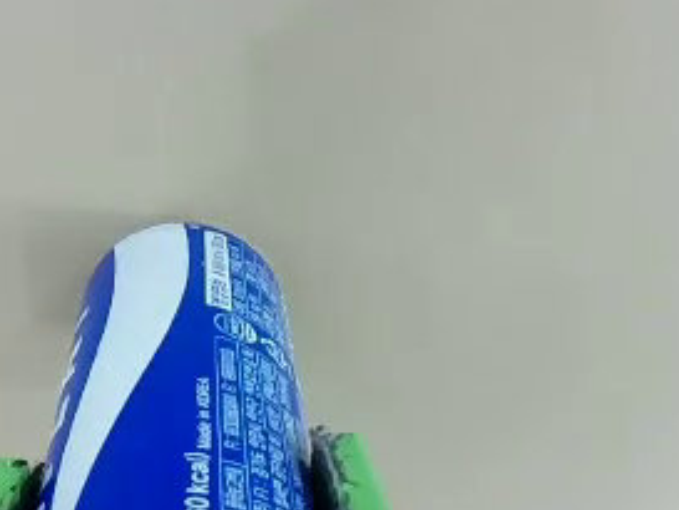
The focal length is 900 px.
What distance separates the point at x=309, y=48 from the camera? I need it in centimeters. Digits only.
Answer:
21.0
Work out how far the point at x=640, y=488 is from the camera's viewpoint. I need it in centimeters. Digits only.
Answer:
29.0
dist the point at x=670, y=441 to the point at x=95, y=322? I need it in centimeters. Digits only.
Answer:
19.7
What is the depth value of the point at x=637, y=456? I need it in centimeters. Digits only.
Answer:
28.3
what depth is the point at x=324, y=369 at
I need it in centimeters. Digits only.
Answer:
24.9
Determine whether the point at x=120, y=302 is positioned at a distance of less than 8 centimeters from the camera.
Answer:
No.
